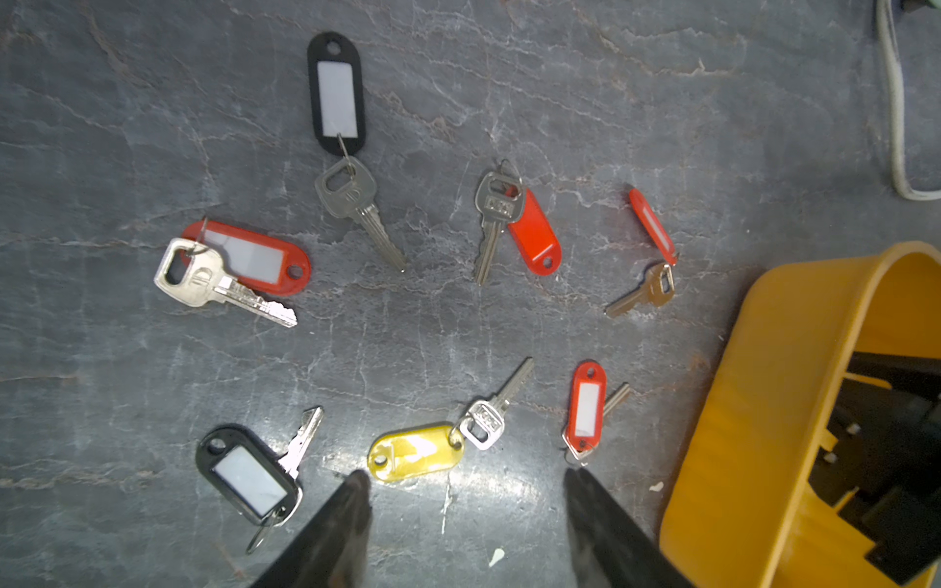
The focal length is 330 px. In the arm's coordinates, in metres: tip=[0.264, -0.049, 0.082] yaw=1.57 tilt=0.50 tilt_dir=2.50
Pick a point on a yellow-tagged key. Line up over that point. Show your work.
Yellow-tagged key: pixel (415, 453)
Where the gripper would land: (420, 391)
Error right in the image: about -0.004 m
Error up in the image: about -0.029 m
Image right, in the arm's axes = (cos(yaw), sin(yaw)) = (cos(1.57), sin(1.57)) = (0.001, 1.000)
Image up, in the arm's axes = (-sin(yaw), cos(yaw)) = (-1.000, 0.001)
Move = error right * image right + error up * image up = -0.004 * (0.001, 1.000) + (-0.029) * (-1.000, 0.001) = (0.029, -0.004) m
New position = tip + move = (0.264, -0.049) + (0.029, -0.004) = (0.293, -0.053) m
Distance to move = sqrt(0.029^2 + (-0.004)^2) = 0.029 m
Lined up already (within 0.02 m)? 0.029 >= 0.02, so no
